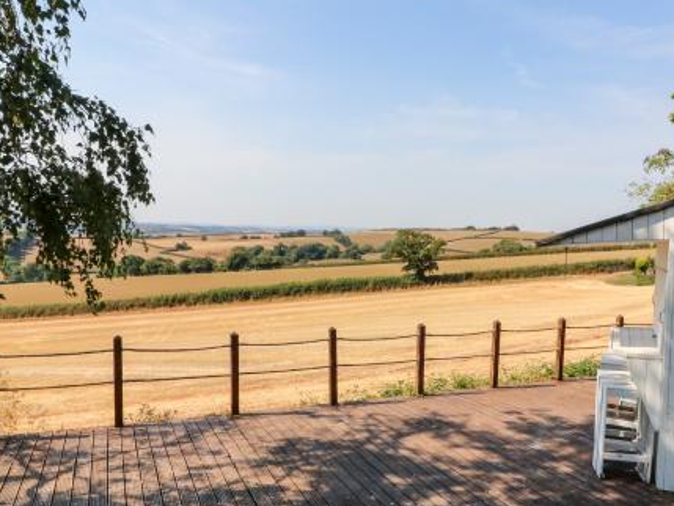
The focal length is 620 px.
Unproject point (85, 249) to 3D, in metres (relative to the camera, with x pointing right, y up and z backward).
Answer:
(-1.87, 0.01, -4.80)

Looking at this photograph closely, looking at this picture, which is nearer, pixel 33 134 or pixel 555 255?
pixel 33 134

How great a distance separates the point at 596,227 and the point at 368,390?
26.1 ft

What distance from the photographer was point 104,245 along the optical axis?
15.3 ft

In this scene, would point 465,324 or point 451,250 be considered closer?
point 465,324

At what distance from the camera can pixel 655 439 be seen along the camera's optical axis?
497 centimetres

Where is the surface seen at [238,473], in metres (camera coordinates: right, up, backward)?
(-0.91, -2.06, -5.69)

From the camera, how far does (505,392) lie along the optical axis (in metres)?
8.88

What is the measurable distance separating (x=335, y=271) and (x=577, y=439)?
33.9 m

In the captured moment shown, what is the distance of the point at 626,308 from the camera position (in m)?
24.7

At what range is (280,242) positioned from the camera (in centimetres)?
5696

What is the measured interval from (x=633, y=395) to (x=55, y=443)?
5.83 m

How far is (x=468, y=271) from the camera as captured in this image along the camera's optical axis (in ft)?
129

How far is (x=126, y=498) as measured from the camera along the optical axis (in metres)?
5.16

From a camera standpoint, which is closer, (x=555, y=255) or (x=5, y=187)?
(x=5, y=187)

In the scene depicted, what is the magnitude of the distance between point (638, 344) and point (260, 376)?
1063cm

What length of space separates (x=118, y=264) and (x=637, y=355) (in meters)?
4.34

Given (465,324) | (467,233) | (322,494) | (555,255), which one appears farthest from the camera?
(467,233)

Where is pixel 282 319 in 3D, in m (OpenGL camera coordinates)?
(-2.26, -2.86, -26.10)

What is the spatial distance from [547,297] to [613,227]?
1053 inches

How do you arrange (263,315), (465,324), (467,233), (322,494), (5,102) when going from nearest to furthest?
(5,102) → (322,494) → (465,324) → (263,315) → (467,233)

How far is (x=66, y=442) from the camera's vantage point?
265 inches

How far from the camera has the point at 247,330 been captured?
23492mm
